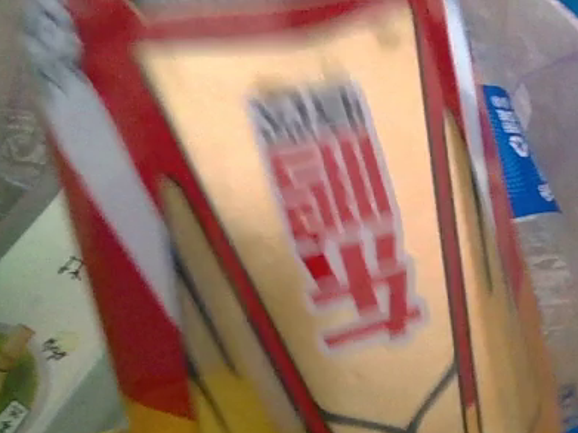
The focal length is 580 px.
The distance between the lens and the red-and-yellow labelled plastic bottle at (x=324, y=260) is 6.7 cm.
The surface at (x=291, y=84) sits 6.7 cm from the camera.
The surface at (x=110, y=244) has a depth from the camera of 6.8 cm.
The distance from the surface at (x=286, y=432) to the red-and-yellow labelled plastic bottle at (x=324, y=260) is 2.1 cm.
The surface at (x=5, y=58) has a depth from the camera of 21.6 cm.
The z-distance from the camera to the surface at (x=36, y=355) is 13.8 cm.
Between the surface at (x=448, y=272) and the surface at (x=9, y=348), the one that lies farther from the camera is the surface at (x=9, y=348).
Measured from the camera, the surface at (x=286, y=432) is 6.7 cm away.
